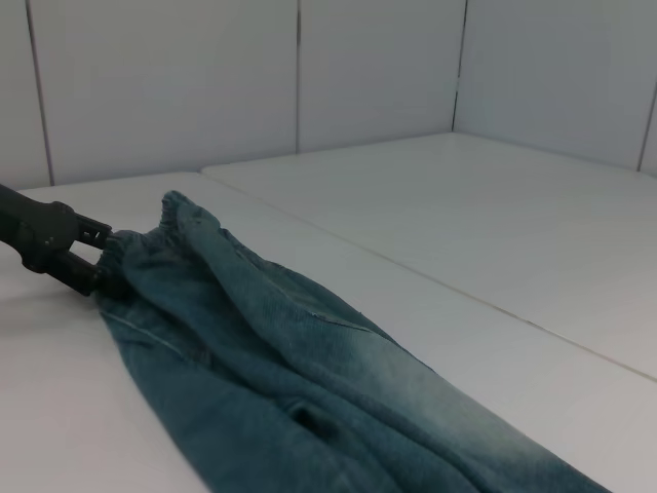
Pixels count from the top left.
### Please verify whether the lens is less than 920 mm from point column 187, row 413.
yes

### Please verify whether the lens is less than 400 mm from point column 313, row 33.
no

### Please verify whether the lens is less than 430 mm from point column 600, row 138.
no

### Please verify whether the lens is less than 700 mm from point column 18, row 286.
yes

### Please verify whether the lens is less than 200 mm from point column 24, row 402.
no

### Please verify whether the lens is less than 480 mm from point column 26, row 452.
yes

